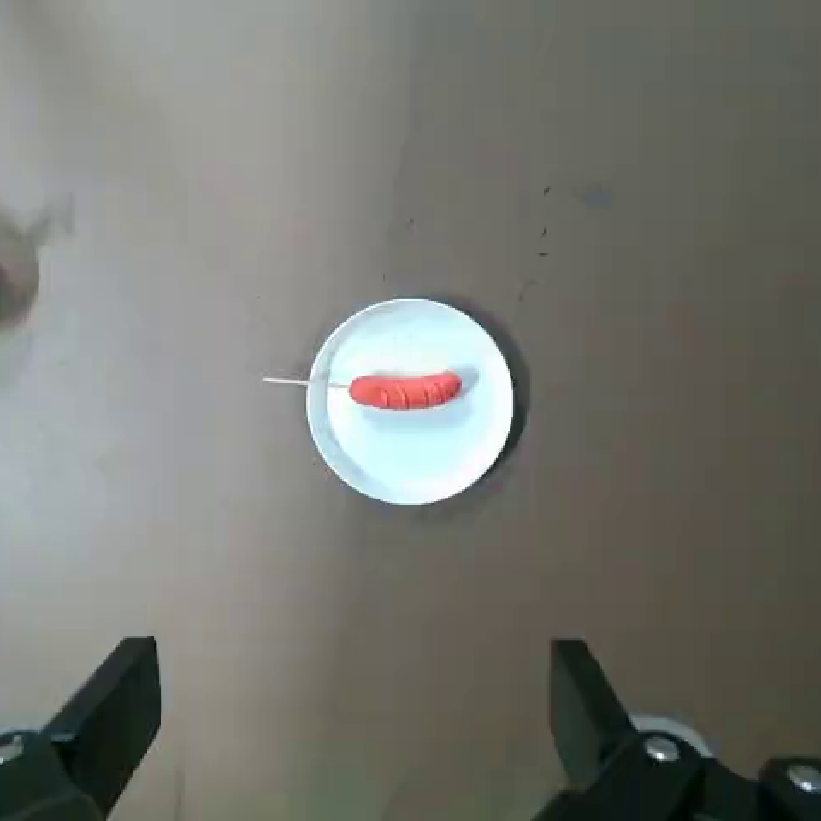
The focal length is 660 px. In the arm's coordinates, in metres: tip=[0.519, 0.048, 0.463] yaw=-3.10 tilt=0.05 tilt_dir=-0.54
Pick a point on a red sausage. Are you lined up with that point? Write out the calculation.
Red sausage: pixel (380, 392)
Spot straight below the gripper: (408, 428)
Error right in the picture ~ -0.024 m
Error up in the picture ~ 0.035 m
Picture right, in the arm's axes = (cos(yaw), sin(yaw)) = (cos(-3.10), sin(-3.10)) = (-0.999, -0.042)
Picture up, in the arm's axes = (-sin(yaw), cos(yaw)) = (0.042, -0.999)
Move = error right * picture right + error up * picture up = -0.024 * (-0.999, -0.042) + 0.035 * (0.042, -0.999) = (0.025, -0.034) m
Goal = tip + move = (0.519, 0.048) + (0.025, -0.034) = (0.544, 0.014) m
Length of the move = sqrt(0.025**2 + (-0.034)**2) = 0.042 m
Lined up (within 0.02 m)? 0.042 >= 0.02, so no
